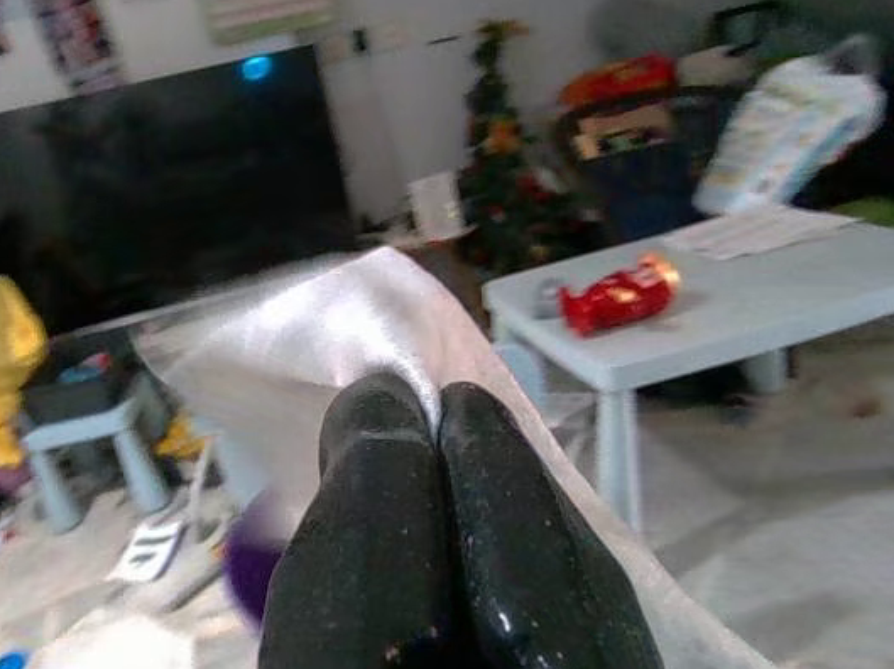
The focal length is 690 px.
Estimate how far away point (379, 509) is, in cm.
6.4
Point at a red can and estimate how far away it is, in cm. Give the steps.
Position in the image: (617, 293)
Opposite edges: (563, 318), (679, 276)
Size in the image = sqrt((679 - 563)**2 + (318 - 276)**2) = 123 px
Physical size ~ 18.5 cm
Distance = focal length * physical size / size in the image = 690 * 18.5 / 123 = 103.8 cm
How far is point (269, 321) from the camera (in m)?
0.115
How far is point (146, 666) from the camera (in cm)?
121.3
